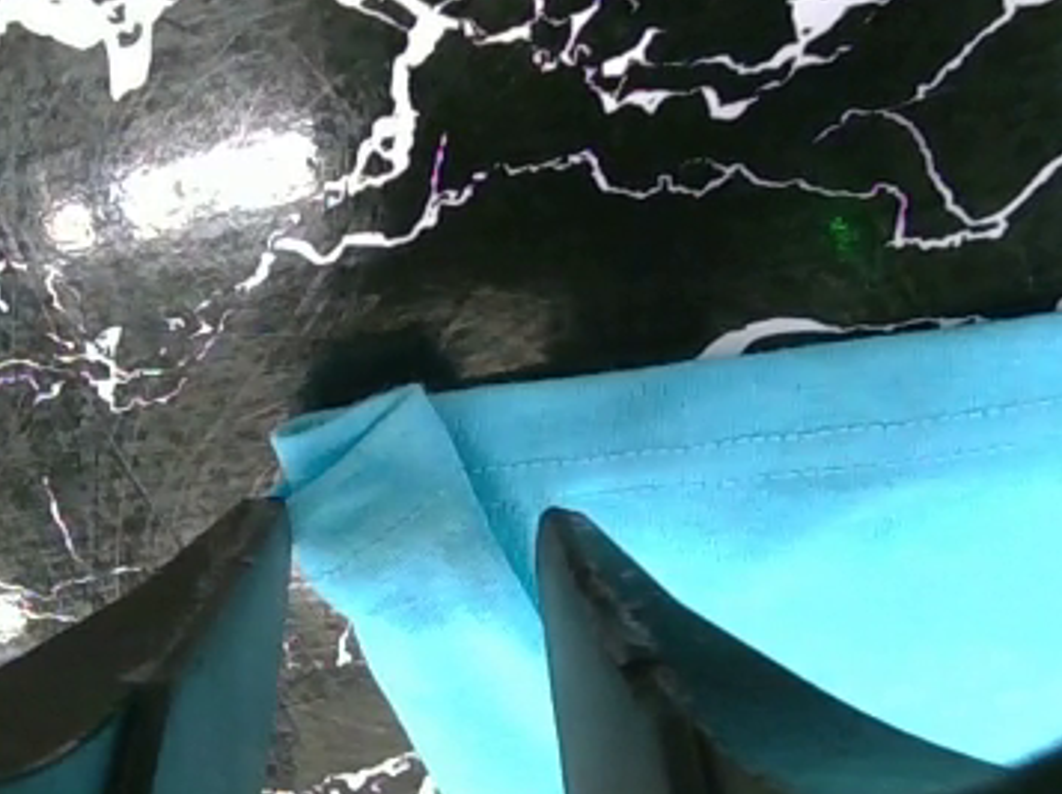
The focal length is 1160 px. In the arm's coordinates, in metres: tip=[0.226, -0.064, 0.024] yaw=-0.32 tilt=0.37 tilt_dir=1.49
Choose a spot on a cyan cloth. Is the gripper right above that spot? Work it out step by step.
Cyan cloth: at (1018, 533)
Where the gripper would land: (416, 504)
Gap right in the image ≈ 0.082 m
Gap up in the image ≈ -0.001 m
Image right, in the arm's axes = (cos(yaw), sin(yaw)) = (cos(-0.32), sin(-0.32)) = (0.949, -0.315)
Image up, in the arm's axes = (-sin(yaw), cos(yaw)) = (0.315, 0.949)
Move = gap right × image right + gap up × image up = 0.082 × (0.949, -0.315) + (-0.001) × (0.315, 0.949) = (0.078, -0.027) m
Goal = tip + move = (0.226, -0.064) + (0.078, -0.027) = (0.304, -0.091) m
Distance to move = √(0.078² + (-0.027)²) = 0.083 m
Lined up (within 0.02 m)? 0.083 ≥ 0.02, so no
